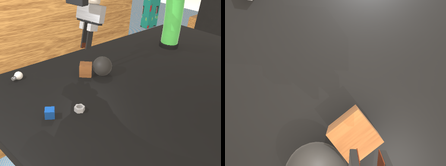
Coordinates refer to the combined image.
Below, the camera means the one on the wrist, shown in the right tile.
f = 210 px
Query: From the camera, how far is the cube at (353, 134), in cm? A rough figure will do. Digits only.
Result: 21
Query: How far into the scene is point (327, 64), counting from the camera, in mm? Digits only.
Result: 248
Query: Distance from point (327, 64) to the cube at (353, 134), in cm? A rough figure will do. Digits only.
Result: 9
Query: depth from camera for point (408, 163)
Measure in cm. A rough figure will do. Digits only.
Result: 25
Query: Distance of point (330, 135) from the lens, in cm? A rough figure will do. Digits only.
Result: 21
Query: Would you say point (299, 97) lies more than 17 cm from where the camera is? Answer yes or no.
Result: yes
